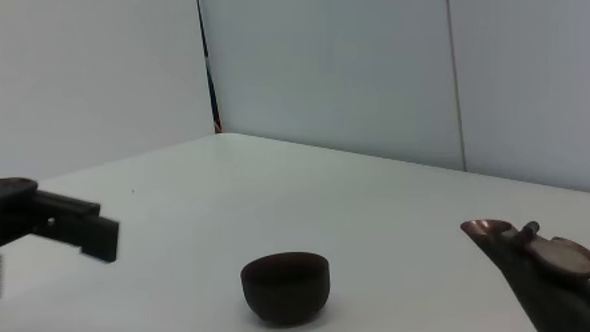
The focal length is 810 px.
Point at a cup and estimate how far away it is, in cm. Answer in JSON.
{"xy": [286, 287], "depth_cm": 44.4}
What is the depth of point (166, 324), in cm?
48.3
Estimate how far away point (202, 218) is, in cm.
68.3
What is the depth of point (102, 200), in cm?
77.5
